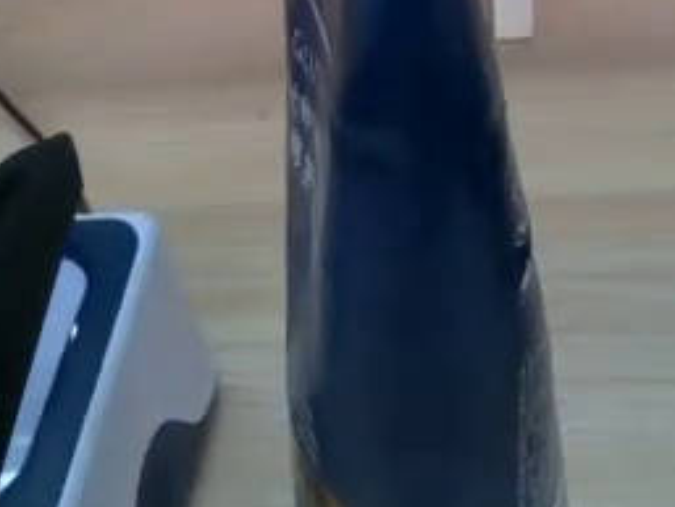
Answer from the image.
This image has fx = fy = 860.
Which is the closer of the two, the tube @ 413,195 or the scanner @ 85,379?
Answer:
The tube
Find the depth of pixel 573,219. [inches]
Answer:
12.1 inches
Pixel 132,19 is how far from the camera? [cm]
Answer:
49.8 centimeters
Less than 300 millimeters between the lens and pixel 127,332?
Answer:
Yes
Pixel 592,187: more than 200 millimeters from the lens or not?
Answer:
Yes
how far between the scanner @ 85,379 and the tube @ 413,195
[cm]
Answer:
12.5 centimeters
